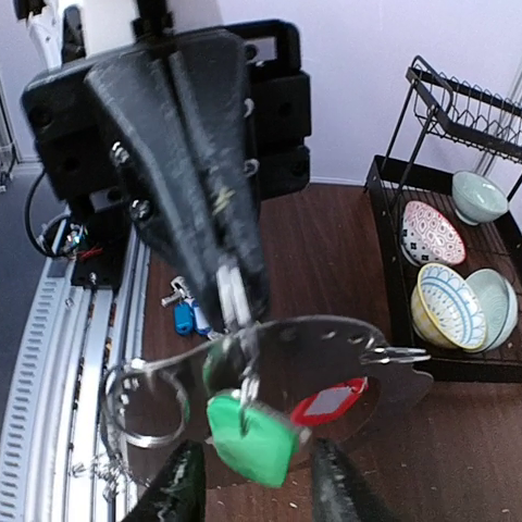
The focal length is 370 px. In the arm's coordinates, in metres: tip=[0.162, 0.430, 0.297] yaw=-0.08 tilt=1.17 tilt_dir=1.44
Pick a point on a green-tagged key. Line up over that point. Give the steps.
Green-tagged key: pixel (252, 435)
Going straight down, the gripper lands at: (257, 455)
Offset right in the image ≈ -0.003 m
Offset up in the image ≈ 0.002 m
Image right, in the arm's axes = (cos(yaw), sin(yaw)) = (cos(-0.08), sin(-0.08)) = (0.997, -0.080)
Image up, in the arm's axes = (-sin(yaw), cos(yaw)) = (0.080, 0.997)
Move = offset right · image right + offset up · image up = -0.003 · (0.997, -0.080) + 0.002 · (0.080, 0.997) = (-0.003, 0.002) m
Target = tip + move = (0.162, 0.430) + (-0.003, 0.002) = (0.159, 0.432) m
Distance to move = √((-0.003)² + 0.002²) = 0.004 m
Lined up before the move (within 0.02 m)? 0.004 < 0.02, so yes
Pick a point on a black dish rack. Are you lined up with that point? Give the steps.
Black dish rack: pixel (394, 271)
Going straight down, the gripper lands at: (257, 455)
Offset right in the image ≈ 0.213 m
Offset up in the image ≈ 0.282 m
Image right, in the arm's axes = (cos(yaw), sin(yaw)) = (cos(-0.08), sin(-0.08)) = (0.997, -0.080)
Image up, in the arm's axes = (-sin(yaw), cos(yaw)) = (0.080, 0.997)
Move = offset right · image right + offset up · image up = 0.213 · (0.997, -0.080) + 0.282 · (0.080, 0.997) = (0.235, 0.264) m
Target = tip + move = (0.162, 0.430) + (0.235, 0.264) = (0.397, 0.694) m
Distance to move = √(0.235² + 0.264²) = 0.353 m
Lined up (within 0.02 m)? 0.353 ≥ 0.02, so no
